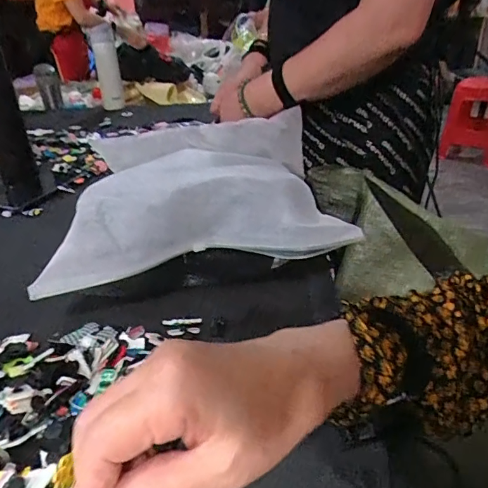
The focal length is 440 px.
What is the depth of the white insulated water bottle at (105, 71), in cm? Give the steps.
Endpoints: (97, 25), (117, 110)
True size ~ 27.4 cm
Apparent size = sqrt((117 - 97)**2 + (110 - 25)**2) = 87 px
Distance = focal length * true size / apparent size = 440 * 27.4 / 87 = 138.6 cm
